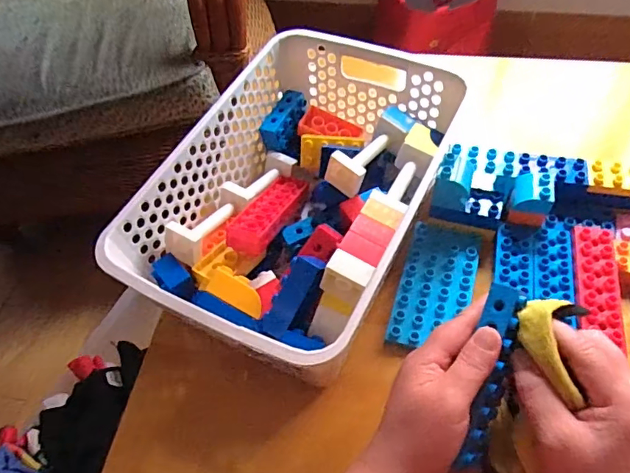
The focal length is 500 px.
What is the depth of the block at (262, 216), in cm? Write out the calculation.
Endpoints: (300, 179), (235, 251)
Physical size ≈ 9.0 cm
Apparent size = sqrt((300 - 235)^2 + (251 - 179)^2) = 97 px
Depth = focal length * physical size / apparent size = 500 * 9.0 / 97 = 46.4 cm
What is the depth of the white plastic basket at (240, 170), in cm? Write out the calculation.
Endpoints: (350, 39), (205, 329)
Physical size ≈ 29.2 cm
Apparent size = sqrt((350 - 205)^2 + (329 - 39)^2) = 324 px
Depth = focal length * physical size / apparent size = 500 * 29.2 / 324 = 45.1 cm
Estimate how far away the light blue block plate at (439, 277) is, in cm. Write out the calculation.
Endpoints: (443, 226), (410, 348)
Physical size ≈ 11.1 cm
Apparent size = sqrt((443 - 410)^2 + (348 - 226)^2) = 126 px
Depth = focal length * physical size / apparent size = 500 * 11.1 / 126 = 44.0 cm
